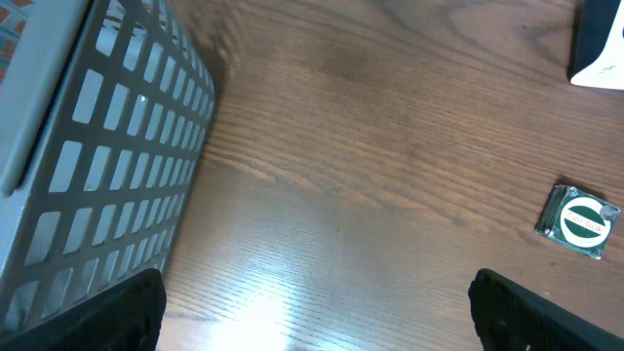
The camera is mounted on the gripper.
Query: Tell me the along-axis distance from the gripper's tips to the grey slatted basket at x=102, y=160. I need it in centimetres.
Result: The grey slatted basket at x=102, y=160 is 9.8 centimetres ahead.
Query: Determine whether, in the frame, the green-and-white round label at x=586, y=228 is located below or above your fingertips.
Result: The green-and-white round label at x=586, y=228 appears above the fingertips in the frame.
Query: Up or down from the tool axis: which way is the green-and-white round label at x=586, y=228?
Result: The gripper should go down.
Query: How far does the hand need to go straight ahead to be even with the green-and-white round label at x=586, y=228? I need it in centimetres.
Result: Approx. 22.0 centimetres.
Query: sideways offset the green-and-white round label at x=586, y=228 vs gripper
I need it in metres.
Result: Something like 0.306 metres right.
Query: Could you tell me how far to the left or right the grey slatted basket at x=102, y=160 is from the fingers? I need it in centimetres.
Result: Just about 12.3 centimetres left.
